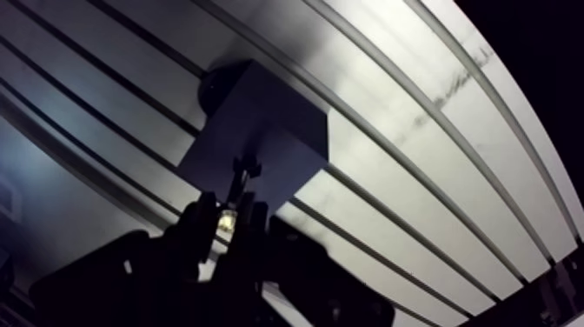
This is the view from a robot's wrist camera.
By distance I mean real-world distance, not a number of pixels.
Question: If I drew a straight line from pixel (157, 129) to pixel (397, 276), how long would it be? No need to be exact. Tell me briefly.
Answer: It's about 0.31 meters.

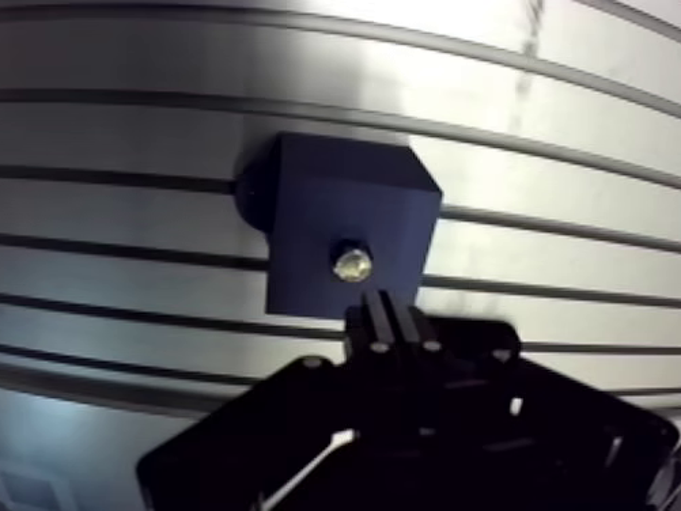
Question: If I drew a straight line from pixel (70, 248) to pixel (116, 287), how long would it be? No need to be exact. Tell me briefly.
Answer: It's about 0.04 meters.

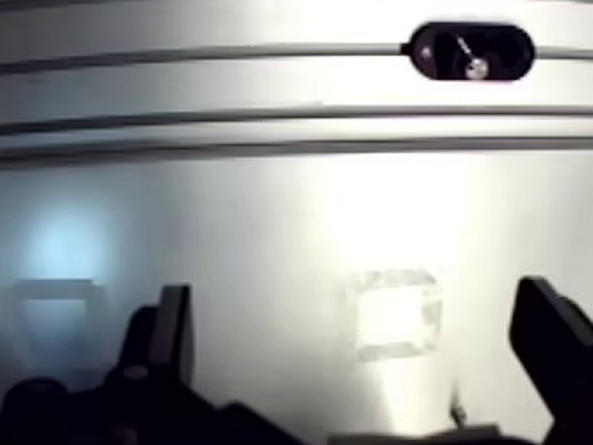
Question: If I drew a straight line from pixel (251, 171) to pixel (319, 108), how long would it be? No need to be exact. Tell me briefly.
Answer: It's about 0.07 meters.

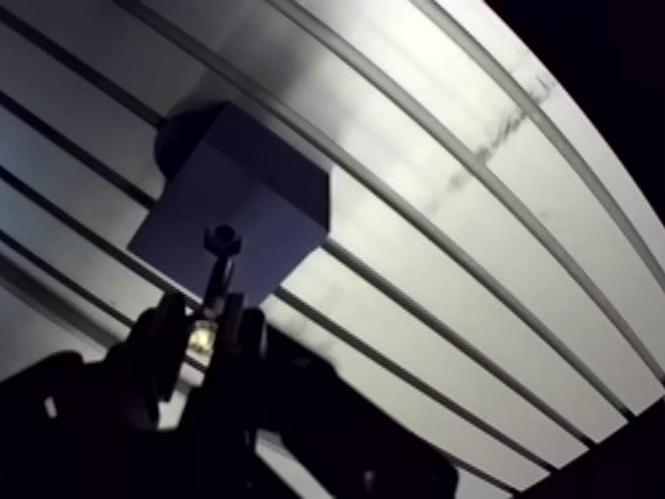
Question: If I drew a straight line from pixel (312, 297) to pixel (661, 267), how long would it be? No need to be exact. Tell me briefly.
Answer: It's about 0.27 meters.

